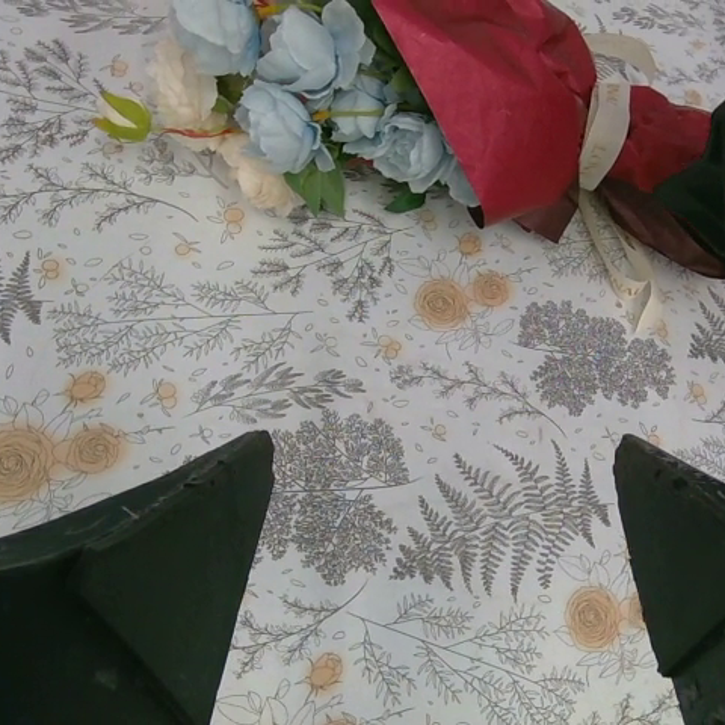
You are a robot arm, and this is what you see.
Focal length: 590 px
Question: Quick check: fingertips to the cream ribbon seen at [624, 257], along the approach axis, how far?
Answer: 29.4 cm more.

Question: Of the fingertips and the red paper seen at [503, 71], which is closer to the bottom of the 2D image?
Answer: The fingertips are nearer the bottom of the 2D image than the red paper seen at [503, 71].

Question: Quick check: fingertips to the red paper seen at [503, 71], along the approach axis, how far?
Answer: 27.2 cm more.

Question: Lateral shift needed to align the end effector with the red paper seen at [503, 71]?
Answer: That's 3.3 cm right.

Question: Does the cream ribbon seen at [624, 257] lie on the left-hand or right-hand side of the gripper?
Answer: Right, as far as I can tell.

